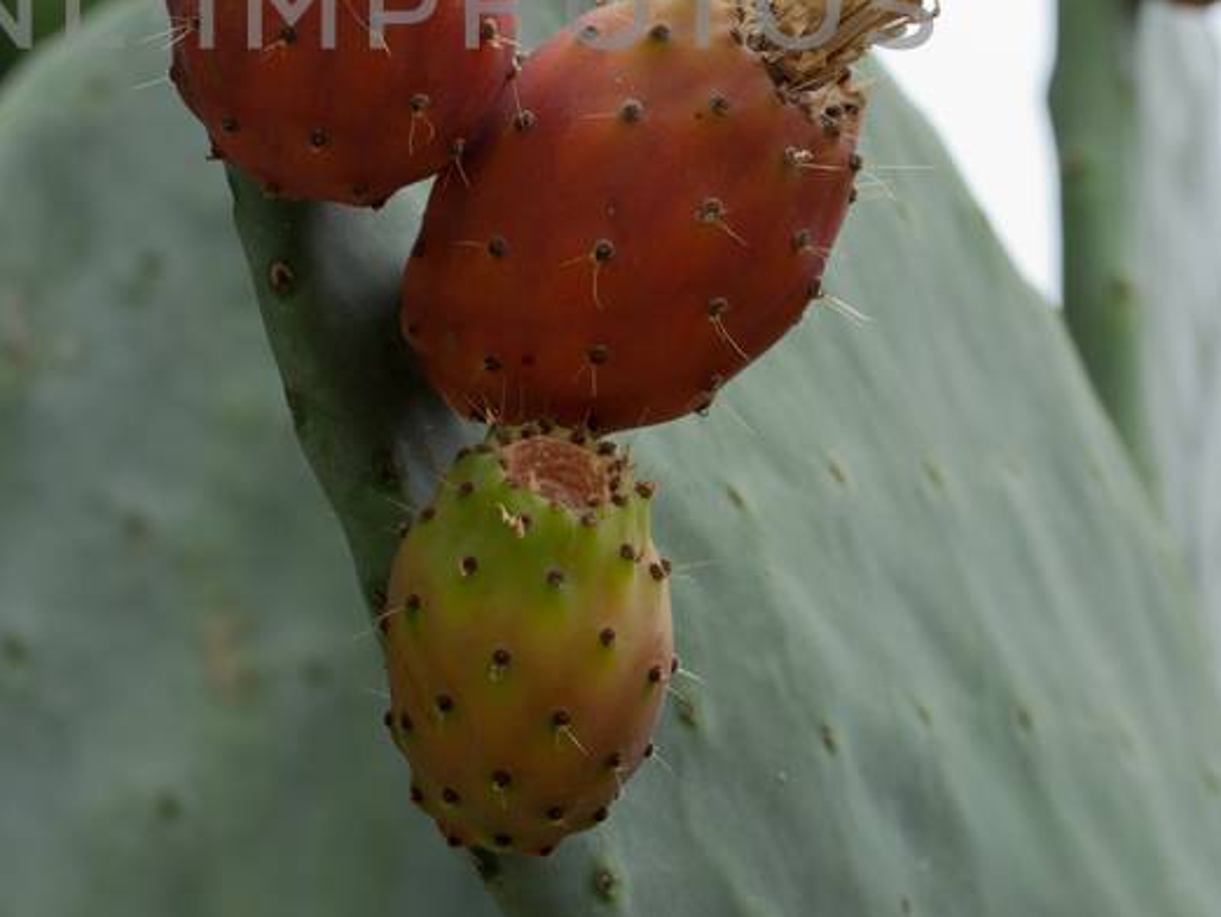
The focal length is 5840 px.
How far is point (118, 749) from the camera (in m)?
1.042
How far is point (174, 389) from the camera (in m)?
1.065
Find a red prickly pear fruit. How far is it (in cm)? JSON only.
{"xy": [651, 200], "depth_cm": 74.8}
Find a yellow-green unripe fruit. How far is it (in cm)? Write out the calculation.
Pixel: (527, 642)
Edge pixels: (501, 850), (553, 426)
Apparent size = √((553 - 501)² + (850 - 426)²) = 427 px
Physical size ≈ 5.3 cm
Distance from the camera = focal length · physical size / apparent size = 5840 · 5.3 / 427 = 72.5 cm
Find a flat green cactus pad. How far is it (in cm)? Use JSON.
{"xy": [946, 887], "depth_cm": 85.5}
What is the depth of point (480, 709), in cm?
72.8
